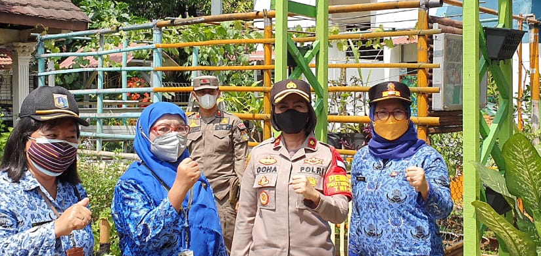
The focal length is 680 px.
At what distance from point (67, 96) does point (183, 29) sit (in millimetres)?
6004

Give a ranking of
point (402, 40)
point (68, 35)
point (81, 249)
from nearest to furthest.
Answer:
1. point (81, 249)
2. point (68, 35)
3. point (402, 40)

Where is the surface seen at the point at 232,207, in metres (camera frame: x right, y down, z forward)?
(-0.28, 0.58, 5.07)

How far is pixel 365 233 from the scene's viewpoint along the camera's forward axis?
328cm

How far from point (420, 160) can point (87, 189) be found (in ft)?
11.3

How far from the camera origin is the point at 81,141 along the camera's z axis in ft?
29.5

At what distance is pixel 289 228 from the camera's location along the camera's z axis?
319 cm

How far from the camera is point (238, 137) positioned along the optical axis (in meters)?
5.05

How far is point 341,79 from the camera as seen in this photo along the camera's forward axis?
7.75m

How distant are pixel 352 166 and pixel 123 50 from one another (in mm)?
5536

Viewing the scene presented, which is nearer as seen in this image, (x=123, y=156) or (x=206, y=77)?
(x=206, y=77)

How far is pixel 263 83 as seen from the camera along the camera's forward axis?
6.64m

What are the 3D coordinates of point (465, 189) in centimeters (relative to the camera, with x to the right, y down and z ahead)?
(106, 34, 367)

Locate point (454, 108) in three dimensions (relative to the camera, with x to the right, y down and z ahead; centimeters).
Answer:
(113, -12, 415)

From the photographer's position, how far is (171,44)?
7.59 m

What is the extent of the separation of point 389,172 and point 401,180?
0.08 m

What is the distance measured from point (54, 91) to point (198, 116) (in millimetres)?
2679

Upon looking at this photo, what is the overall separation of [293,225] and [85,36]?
7.25 m

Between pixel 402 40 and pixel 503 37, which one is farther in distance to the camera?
pixel 402 40

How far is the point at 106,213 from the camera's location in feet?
18.0

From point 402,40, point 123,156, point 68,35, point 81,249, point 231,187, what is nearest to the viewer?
point 81,249

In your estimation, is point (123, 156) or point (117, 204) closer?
point (117, 204)

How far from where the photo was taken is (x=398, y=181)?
3.19 m
